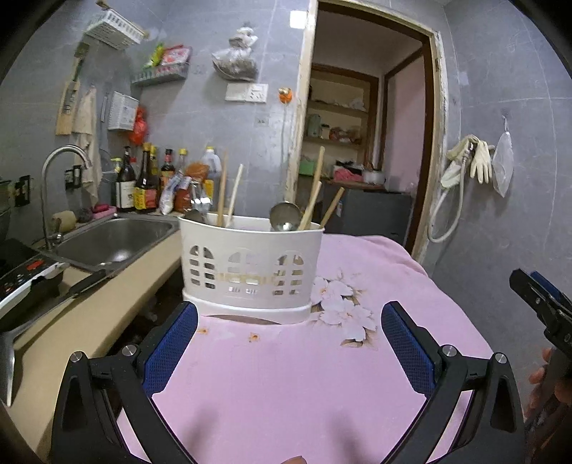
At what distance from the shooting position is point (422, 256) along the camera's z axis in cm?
99.6

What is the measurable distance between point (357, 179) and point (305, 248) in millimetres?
1711

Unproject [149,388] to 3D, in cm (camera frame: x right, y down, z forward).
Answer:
(-4.9, 5.3, 5.3)

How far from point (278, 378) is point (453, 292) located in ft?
3.40

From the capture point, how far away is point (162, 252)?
428 mm

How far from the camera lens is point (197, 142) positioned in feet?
2.67

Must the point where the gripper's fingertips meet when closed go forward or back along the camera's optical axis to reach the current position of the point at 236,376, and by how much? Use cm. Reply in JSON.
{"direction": "forward", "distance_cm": 5.7}

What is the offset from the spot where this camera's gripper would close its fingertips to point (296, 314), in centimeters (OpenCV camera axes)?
(1.2, 6.4, 15.2)

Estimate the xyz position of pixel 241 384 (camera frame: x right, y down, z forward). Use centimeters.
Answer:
(-4.5, 14.1, 17.8)

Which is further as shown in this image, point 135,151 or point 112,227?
point 135,151

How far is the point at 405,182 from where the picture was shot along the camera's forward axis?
56.46 inches

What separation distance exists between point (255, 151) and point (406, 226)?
1.12m

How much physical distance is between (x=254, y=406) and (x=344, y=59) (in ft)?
8.41

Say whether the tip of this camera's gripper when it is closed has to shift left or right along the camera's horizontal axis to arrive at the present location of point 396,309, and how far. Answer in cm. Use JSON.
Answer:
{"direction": "right", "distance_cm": 5.4}

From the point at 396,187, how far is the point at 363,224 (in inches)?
23.45

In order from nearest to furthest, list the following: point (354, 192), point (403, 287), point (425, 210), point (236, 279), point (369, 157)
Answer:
point (236, 279) → point (403, 287) → point (425, 210) → point (354, 192) → point (369, 157)

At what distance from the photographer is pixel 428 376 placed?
5.5cm

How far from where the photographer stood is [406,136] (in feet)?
4.54

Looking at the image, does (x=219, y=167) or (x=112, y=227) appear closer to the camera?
(x=112, y=227)

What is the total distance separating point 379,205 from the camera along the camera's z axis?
128.4 cm

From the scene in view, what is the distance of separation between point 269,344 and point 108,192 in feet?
2.91

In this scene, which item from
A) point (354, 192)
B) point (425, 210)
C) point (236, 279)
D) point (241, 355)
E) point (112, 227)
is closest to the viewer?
point (241, 355)

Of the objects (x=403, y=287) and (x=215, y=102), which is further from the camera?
(x=215, y=102)

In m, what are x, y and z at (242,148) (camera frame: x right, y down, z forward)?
(-0.183, -0.378, 0.832)

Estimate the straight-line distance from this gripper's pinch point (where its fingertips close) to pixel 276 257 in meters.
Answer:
0.12

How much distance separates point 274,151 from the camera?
84.3 cm

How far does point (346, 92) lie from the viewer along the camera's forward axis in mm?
1875
